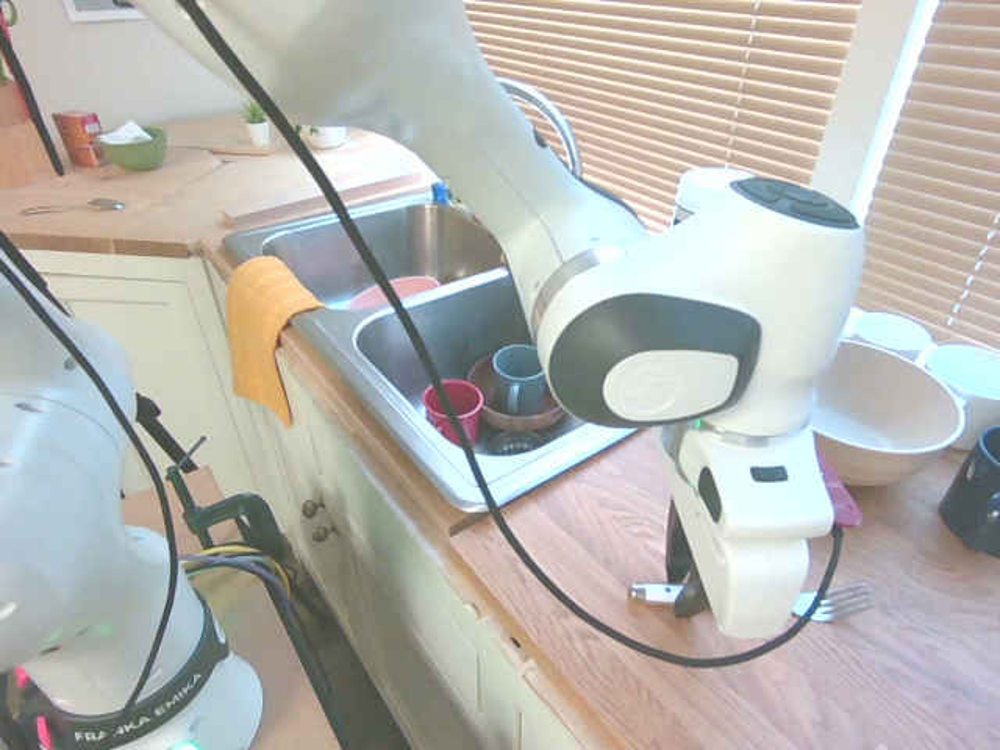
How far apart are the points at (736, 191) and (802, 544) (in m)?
0.202
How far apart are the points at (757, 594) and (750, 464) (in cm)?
7.4
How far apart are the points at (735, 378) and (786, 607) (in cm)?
14.9
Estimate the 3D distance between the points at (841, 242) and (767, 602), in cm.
20.5
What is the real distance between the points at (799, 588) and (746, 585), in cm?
3.1
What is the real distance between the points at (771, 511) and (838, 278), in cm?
13.0
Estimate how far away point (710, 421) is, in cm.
36.4
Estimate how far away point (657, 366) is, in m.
0.304
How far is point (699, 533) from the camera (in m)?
0.420
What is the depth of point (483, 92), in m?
0.330
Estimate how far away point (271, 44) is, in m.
0.210
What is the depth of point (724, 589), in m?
0.362
